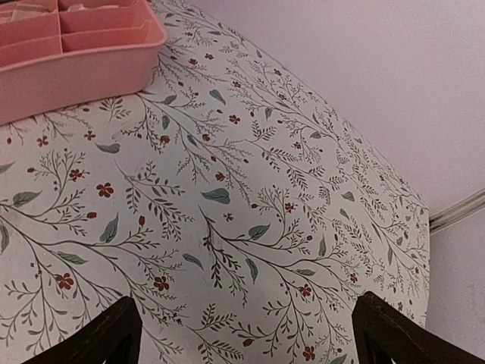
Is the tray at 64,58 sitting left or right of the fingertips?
Pretty sure it's left.
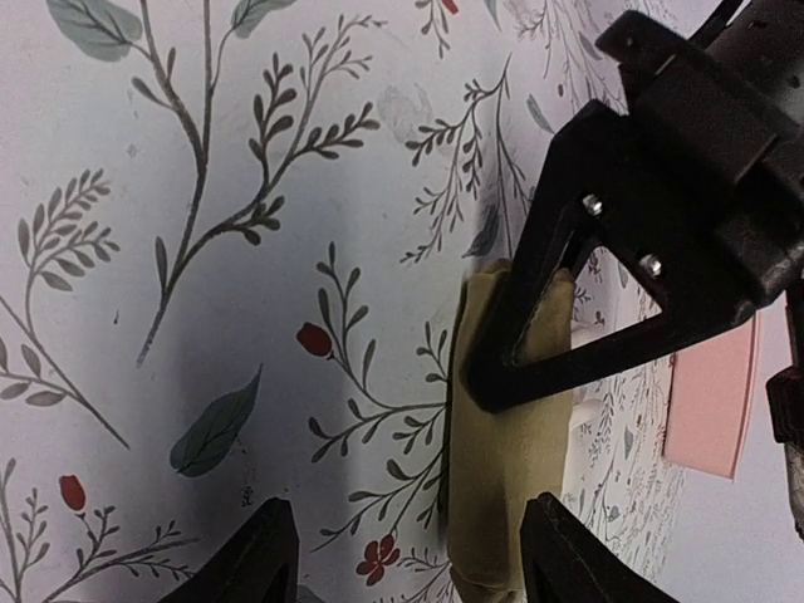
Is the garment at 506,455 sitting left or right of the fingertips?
Pretty sure it's right.
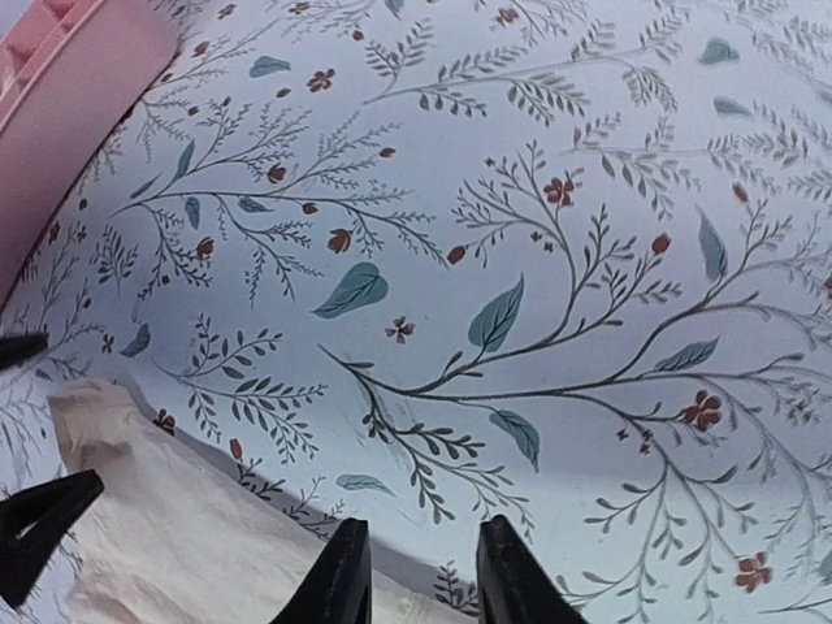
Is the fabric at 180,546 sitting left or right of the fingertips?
Pretty sure it's left.
